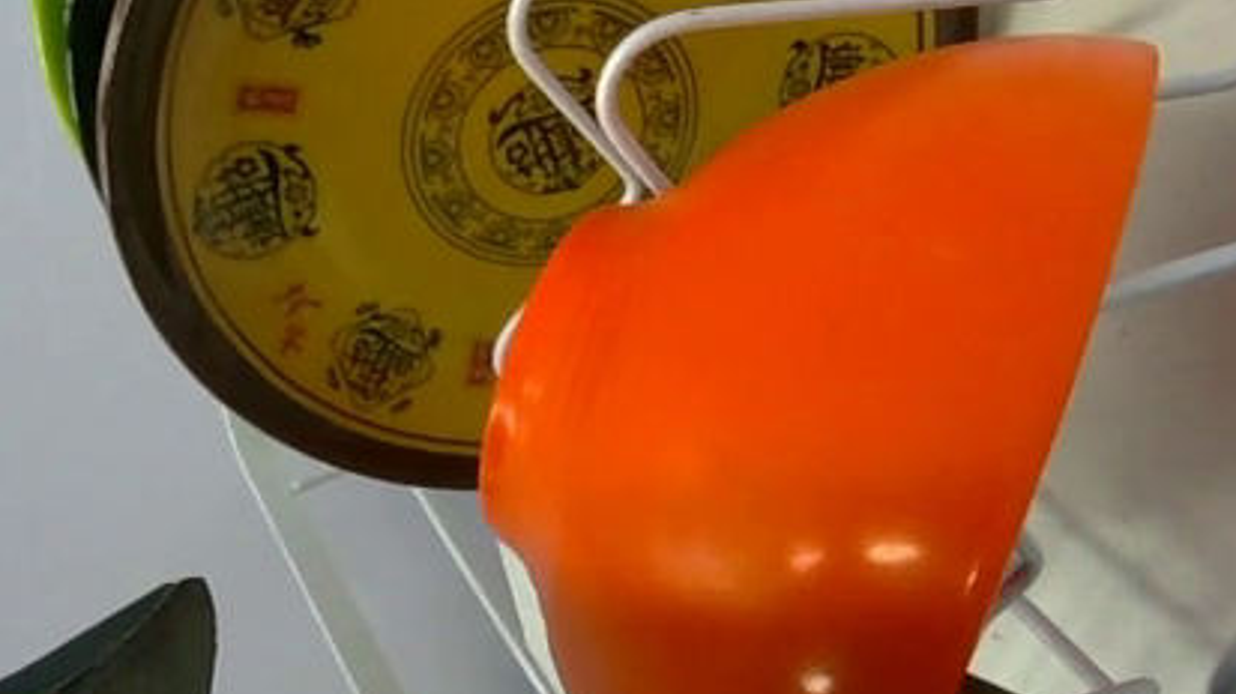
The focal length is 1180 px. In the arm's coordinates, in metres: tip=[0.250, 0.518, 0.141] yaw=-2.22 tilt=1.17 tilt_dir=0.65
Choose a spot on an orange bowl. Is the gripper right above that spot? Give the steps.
Orange bowl: pixel (806, 462)
Going straight down, the gripper lands at: (1198, 375)
Offset right in the picture ≈ 0.042 m (measured in the arm's xy plane; from this camera angle, the point appears left of the landing spot)
Offset up in the picture ≈ 0.046 m (measured in the arm's xy plane; from this camera angle, the point appears below the landing spot)
Picture right, in the arm's axes = (cos(yaw), sin(yaw)) = (cos(-2.22), sin(-2.22)) = (-0.605, -0.797)
Picture up, in the arm's axes = (-sin(yaw), cos(yaw)) = (0.797, -0.605)
Move = offset right × picture right + offset up × picture up = 0.042 × (-0.605, -0.797) + 0.046 × (0.797, -0.605) = (0.011, -0.061) m
New position = tip + move = (0.250, 0.518) + (0.011, -0.061) = (0.261, 0.457) m
Distance to move = √(0.011² + (-0.061)²) = 0.062 m
Lined up (within 0.02 m)? 0.062 ≥ 0.02, so no
